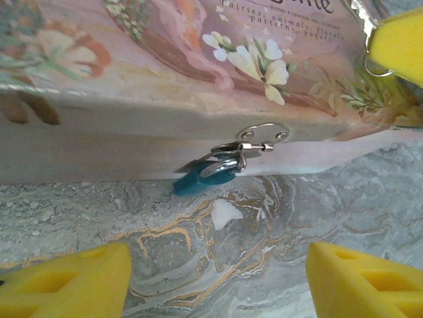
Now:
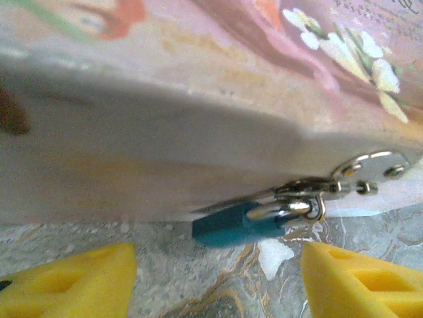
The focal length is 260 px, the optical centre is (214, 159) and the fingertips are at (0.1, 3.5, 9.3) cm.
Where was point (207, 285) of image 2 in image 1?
[166, 222]
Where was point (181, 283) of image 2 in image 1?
[146, 216]
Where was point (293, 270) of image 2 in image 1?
[238, 227]
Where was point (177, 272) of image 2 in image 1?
[145, 208]
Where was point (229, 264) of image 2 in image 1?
[186, 212]
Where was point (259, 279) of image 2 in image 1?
[208, 227]
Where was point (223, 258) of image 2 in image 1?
[183, 206]
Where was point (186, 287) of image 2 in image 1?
[150, 219]
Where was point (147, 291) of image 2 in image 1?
[121, 216]
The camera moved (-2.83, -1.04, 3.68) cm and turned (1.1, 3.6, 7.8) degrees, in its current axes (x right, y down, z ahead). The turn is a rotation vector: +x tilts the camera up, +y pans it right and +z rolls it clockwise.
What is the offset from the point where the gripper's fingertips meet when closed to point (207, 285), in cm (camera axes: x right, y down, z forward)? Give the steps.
Match in image 1: (166, 222)
Lens distortion: small
Without the rotation = (166, 222) rotated by (-1.1, -3.6, -7.8) degrees = (158, 235)
Shift in y = 235 - 285 = -50 px
Pixels from centre = 235 - 159 = 76 px
Depth = (focal length * move down - pixels from centre * move ahead) / shift = (260 * (-1.04) - 76 * 3.68) / (-50) = (-270.4 - 279.68) / (-50) = -550.08 / (-50) = 11.0 cm
Right of the camera = (x - centre x) * depth / focal length = (207 - 214) * 11.0 / 260 = -0.3 cm
Down from the camera = (y - centre y) * depth / focal length = (285 - 159) * 11.0 / 260 = 5.3 cm
From the fingertips = (right, down, depth) - fingertips = (-0.3, 5.3, 11.0) - (0.1, 3.5, 9.3) = (-0.4, 1.8, 1.7) cm
Between the fingers? no
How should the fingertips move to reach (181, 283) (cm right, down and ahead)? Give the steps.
Match in image 1: (146, 216)
Lens distortion: small
Without the rotation = (146, 216) rotated by (-1.1, -3.6, -7.8) degrees = (137, 232)
Shift in y = 232 - 283 = -51 px
Pixels from centre = 232 - 159 = 73 px
Depth = (focal length * move down - pixels from centre * move ahead) / shift = (260 * (-1.04) - 73 * 3.68) / (-51) = (-270.4 - 268.64) / (-51) = -539.04 / (-51) = 10.6 cm
Right of the camera = (x - centre x) * depth / focal length = (181 - 214) * 10.6 / 260 = -1.3 cm
Down from the camera = (y - centre y) * depth / focal length = (283 - 159) * 10.6 / 260 = 5.1 cm
From the fingertips = (right, down, depth) - fingertips = (-1.3, 5.1, 10.6) - (0.1, 3.5, 9.3) = (-1.4, 1.6, 1.3) cm
Between the fingers? no
